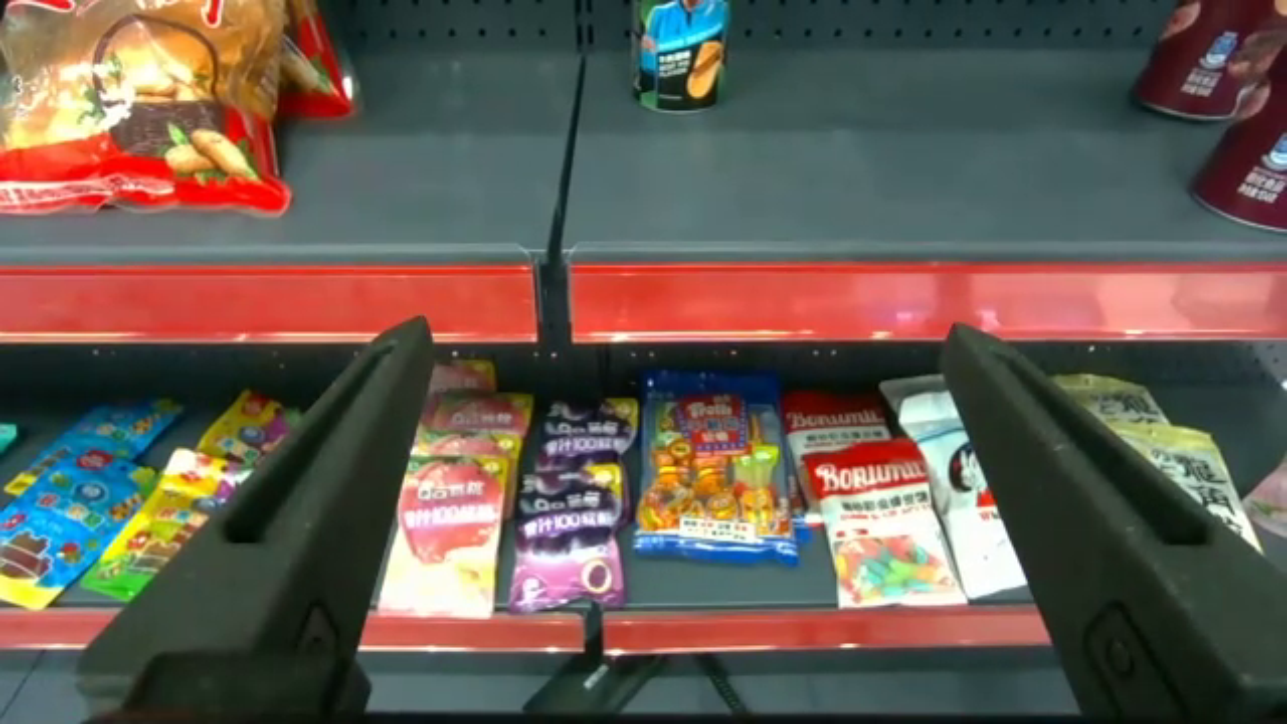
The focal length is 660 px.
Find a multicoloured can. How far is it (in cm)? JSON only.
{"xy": [690, 59], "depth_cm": 42.1}
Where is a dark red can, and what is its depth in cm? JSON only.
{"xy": [1191, 81], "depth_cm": 41.7}
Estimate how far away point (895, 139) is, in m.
0.416
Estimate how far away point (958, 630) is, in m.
0.621
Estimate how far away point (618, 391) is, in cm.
76.8
